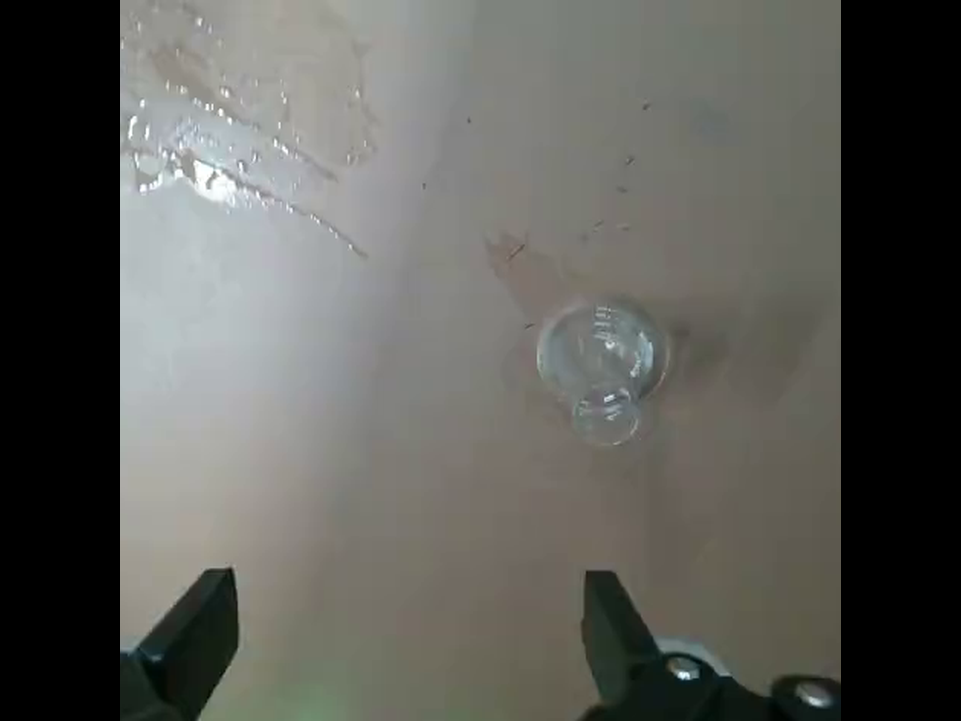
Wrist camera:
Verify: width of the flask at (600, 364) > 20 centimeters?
No
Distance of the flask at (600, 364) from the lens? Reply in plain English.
It's 45 centimeters away.
